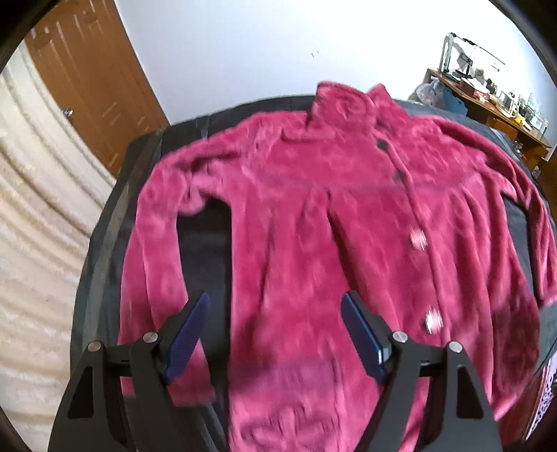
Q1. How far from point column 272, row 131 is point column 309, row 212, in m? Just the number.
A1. 0.155

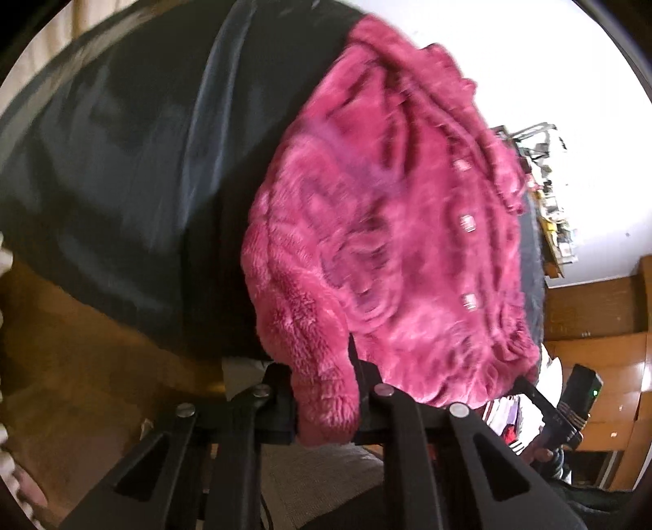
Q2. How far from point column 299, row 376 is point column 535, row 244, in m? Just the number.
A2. 0.814

